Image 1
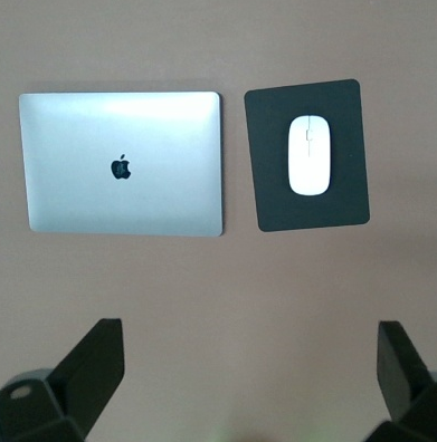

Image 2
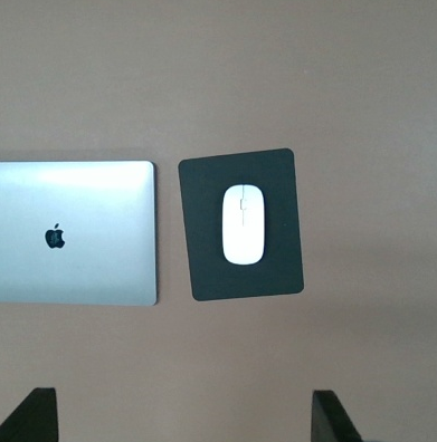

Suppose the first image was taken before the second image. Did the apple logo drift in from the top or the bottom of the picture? The top.
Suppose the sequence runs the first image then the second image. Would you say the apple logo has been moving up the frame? No.
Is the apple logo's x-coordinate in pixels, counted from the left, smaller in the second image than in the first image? Yes.
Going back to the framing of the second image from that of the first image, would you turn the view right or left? Right.
